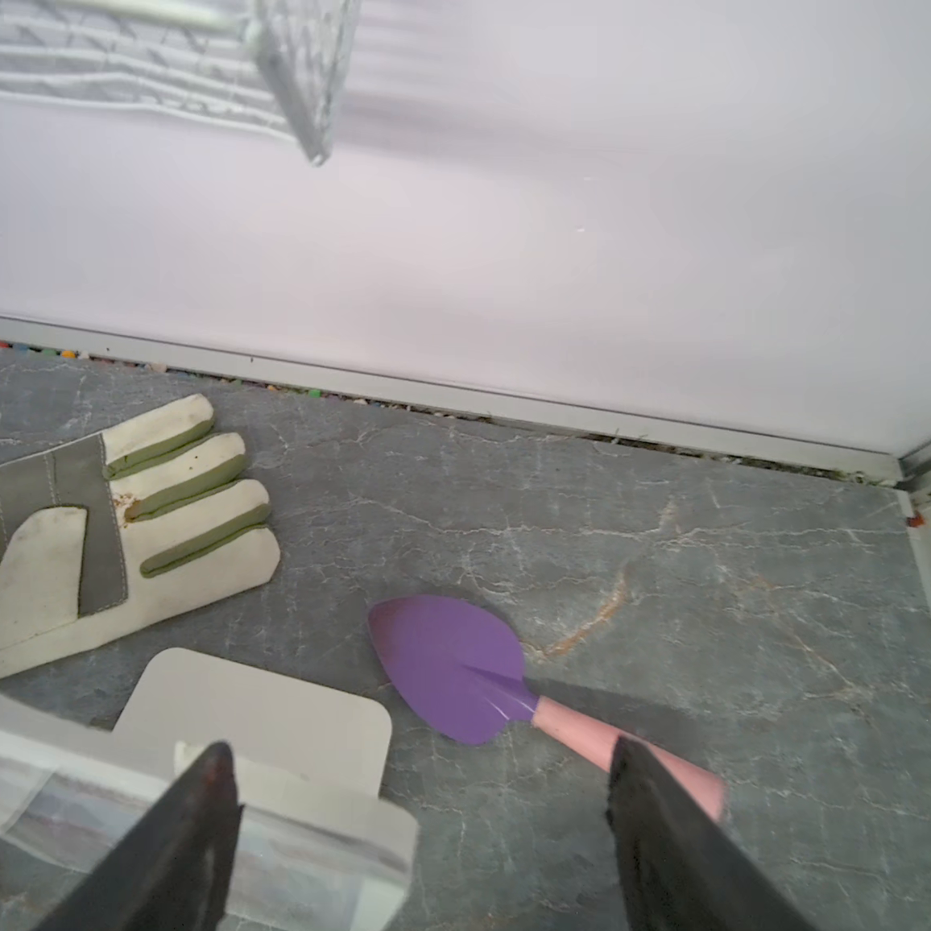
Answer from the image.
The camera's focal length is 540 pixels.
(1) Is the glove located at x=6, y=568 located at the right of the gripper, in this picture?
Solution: no
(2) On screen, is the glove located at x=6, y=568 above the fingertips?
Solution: yes
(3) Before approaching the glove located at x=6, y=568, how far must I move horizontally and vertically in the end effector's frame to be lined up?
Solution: 257 millimetres left and 111 millimetres down
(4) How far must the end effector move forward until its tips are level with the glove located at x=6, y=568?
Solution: 207 millimetres
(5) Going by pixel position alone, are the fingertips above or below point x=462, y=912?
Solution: above
